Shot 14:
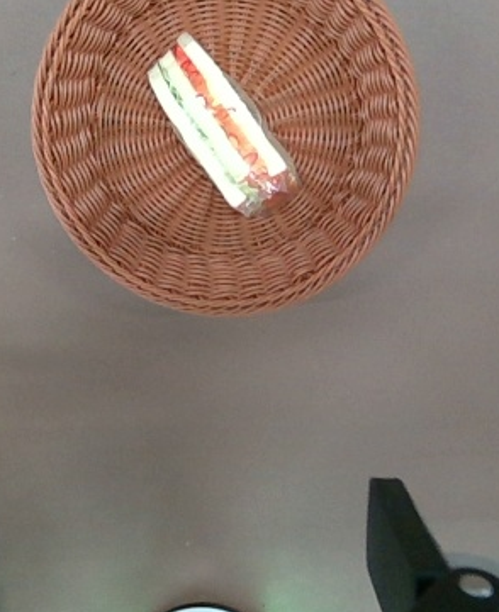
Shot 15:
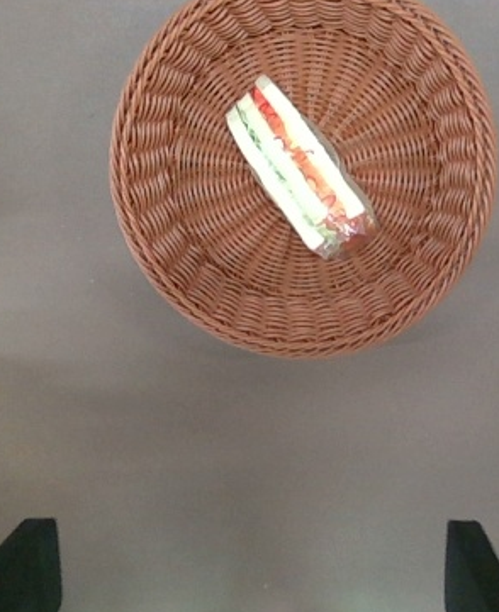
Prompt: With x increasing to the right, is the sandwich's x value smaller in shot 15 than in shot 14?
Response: no

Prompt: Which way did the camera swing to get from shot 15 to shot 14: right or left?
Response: right

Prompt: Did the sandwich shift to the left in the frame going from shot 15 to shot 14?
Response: yes

